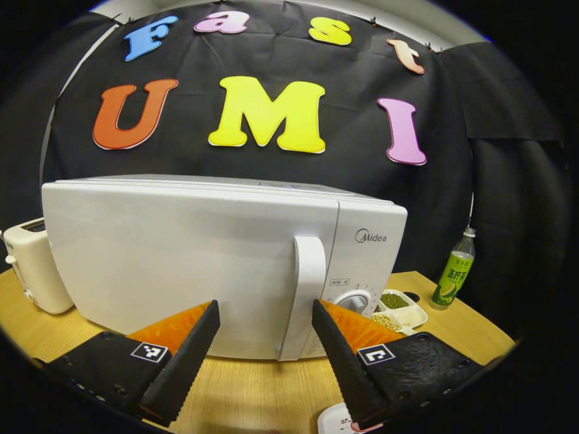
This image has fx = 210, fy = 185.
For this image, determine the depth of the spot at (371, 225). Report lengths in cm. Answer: 15.4 cm or so.
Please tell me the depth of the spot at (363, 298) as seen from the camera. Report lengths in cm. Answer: Estimated at 16.9 cm.
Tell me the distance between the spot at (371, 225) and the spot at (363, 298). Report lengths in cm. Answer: Estimated: 7.9 cm.
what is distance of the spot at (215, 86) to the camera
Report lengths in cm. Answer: Depth: 48.9 cm.
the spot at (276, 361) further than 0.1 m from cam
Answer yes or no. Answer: Yes.
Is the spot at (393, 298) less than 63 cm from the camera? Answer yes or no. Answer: Yes.
